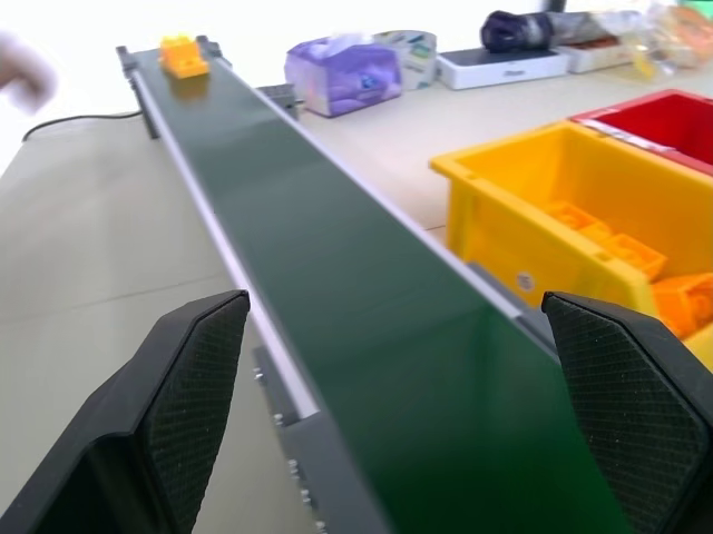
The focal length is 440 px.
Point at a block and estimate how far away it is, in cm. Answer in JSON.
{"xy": [181, 57], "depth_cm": 46.1}
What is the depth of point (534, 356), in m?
0.152
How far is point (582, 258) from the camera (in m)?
0.192
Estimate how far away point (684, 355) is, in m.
0.068
